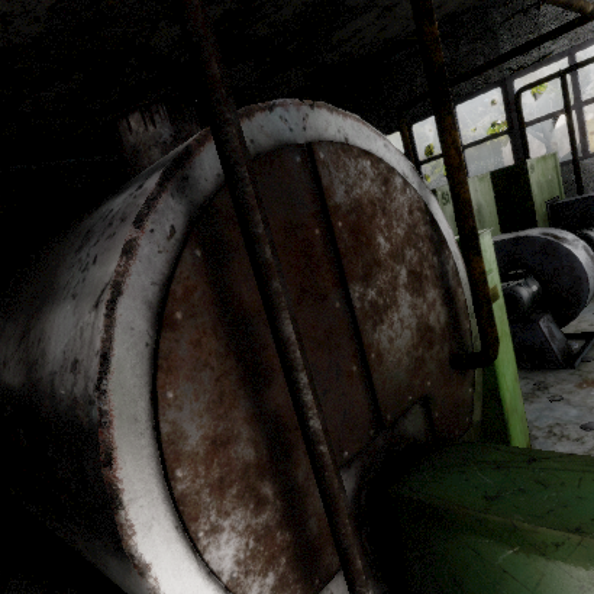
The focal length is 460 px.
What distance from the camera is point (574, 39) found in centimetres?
1183

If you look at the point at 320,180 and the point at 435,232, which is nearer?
the point at 320,180

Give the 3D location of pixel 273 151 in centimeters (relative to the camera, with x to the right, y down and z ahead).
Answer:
(-15, -80, 270)

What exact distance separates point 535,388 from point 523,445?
1.91m

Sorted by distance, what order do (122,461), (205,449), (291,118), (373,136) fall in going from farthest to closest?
(373,136), (291,118), (205,449), (122,461)

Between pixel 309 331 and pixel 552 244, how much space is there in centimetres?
589

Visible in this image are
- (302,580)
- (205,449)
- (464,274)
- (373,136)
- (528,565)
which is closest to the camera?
(205,449)

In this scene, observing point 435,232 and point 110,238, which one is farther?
point 435,232

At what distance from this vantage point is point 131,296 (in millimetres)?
2006

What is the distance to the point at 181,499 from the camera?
201 centimetres

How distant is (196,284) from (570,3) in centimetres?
587

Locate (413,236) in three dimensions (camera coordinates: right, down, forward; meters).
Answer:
(0.86, -0.44, 3.70)

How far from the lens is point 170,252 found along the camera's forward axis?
218cm

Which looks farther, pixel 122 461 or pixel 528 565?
pixel 528 565

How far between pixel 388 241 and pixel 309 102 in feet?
3.53

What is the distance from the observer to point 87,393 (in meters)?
1.91

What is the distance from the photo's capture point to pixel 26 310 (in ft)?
9.51

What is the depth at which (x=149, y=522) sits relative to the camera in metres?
1.92

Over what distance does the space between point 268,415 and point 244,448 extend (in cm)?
23

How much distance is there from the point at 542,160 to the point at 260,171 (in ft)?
33.3

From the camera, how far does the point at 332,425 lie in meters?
2.81

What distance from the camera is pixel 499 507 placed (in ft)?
8.04

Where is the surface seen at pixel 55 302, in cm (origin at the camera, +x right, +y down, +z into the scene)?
(-136, 3, 248)
